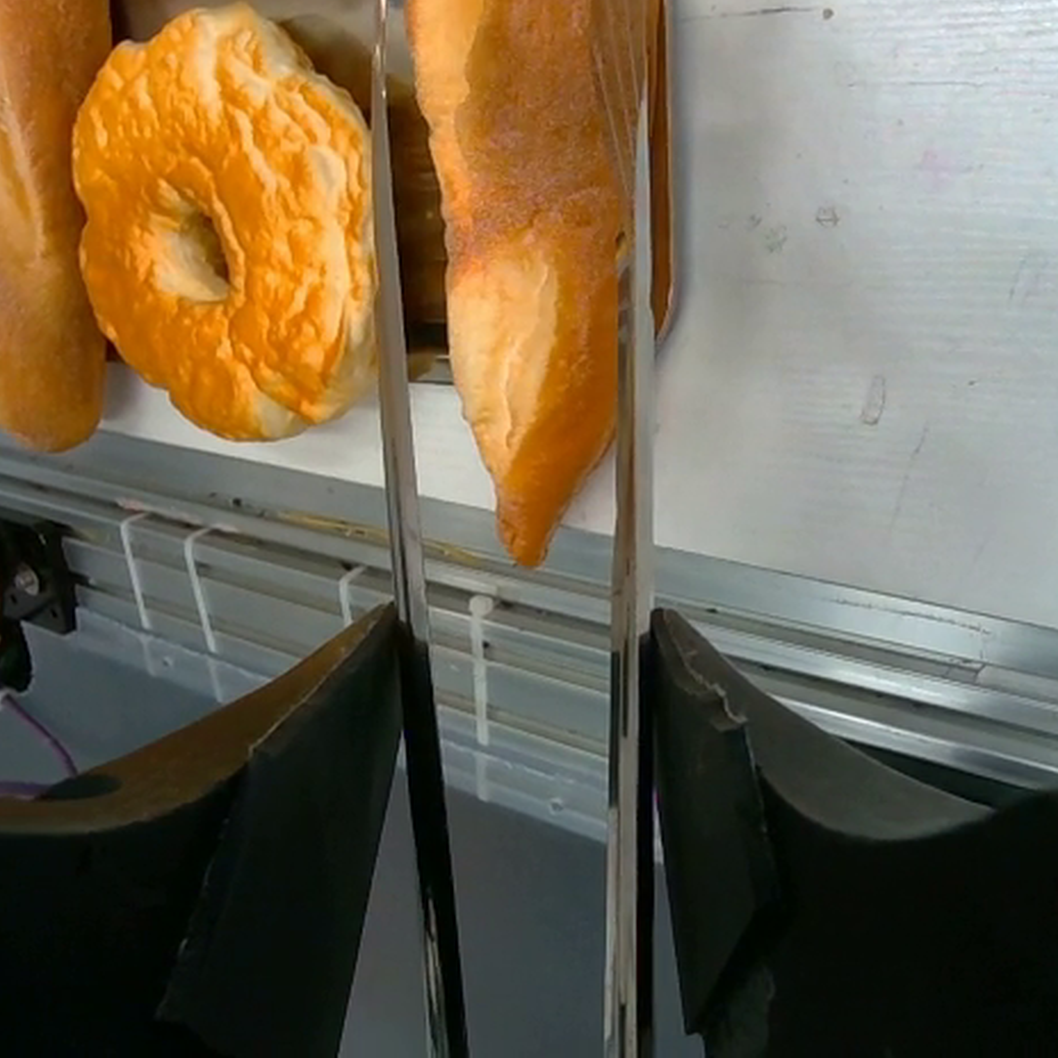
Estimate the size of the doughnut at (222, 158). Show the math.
Real span ≈ 13.8 cm
Opposite edges: (213, 9), (236, 439)
Apparent span = √((236 − 213)² + (439 − 9)²) = 431 px
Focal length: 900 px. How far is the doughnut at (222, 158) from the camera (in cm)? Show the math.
Depth = focal length × real span / apparent span = 900 × 13.8 / 431 = 28.8 cm
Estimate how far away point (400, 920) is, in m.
0.460
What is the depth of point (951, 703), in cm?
28.5
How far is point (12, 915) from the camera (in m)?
0.048
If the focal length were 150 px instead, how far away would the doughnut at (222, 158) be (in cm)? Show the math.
Depth = focal length × real span / apparent span = 150 × 13.8 / 431 = 4.8 cm
